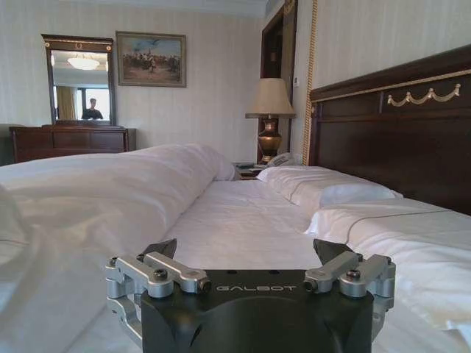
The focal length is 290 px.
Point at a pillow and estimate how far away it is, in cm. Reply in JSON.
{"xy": [313, 187], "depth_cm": 125.1}
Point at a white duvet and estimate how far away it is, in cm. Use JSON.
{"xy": [92, 207], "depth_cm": 65.5}
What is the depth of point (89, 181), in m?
0.741
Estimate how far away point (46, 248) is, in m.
0.462
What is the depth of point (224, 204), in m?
1.331
